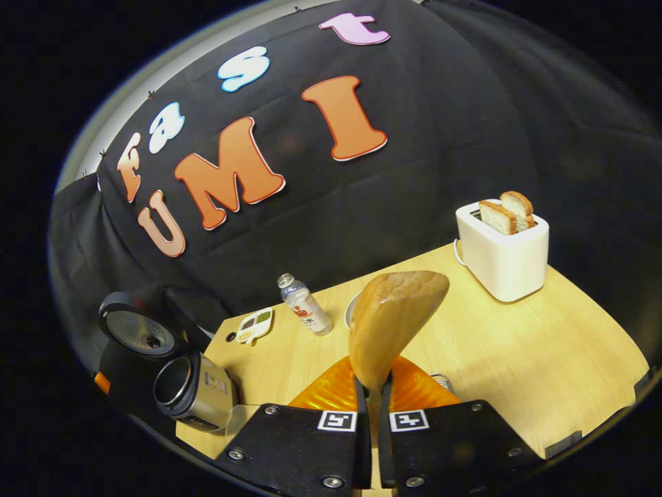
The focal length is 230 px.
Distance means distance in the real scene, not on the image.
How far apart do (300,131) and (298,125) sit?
0.02 metres

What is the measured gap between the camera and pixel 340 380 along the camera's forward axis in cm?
9.6

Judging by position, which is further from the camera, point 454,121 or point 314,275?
point 314,275

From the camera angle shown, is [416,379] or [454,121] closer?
[416,379]

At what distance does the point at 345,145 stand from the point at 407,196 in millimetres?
250

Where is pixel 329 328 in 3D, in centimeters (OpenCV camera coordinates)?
(-0.8, 22.1, 51.3)

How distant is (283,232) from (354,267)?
26.6 centimetres

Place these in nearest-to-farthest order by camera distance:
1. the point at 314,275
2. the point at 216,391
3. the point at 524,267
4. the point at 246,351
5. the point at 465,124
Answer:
the point at 524,267 < the point at 216,391 < the point at 465,124 < the point at 246,351 < the point at 314,275

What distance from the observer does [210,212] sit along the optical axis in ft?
2.27

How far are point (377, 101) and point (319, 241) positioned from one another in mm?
522

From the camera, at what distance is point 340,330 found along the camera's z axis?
499 millimetres

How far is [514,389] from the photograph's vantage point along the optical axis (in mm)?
162

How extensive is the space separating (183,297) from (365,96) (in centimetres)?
121.3

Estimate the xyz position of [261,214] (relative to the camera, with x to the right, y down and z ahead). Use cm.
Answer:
(-22.6, -12.3, 68.2)

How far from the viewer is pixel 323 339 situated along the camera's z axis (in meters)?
0.50

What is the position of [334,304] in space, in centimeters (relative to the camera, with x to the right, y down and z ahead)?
(0.7, 18.3, 62.0)

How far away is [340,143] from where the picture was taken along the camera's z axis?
559 mm

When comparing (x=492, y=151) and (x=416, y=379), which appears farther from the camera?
(x=492, y=151)

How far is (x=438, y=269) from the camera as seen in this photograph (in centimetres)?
53.1

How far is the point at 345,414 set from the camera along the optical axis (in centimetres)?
6.3

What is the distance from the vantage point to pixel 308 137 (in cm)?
56.0

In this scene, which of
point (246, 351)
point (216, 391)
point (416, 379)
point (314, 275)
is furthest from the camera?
point (314, 275)

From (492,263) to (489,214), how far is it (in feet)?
0.34
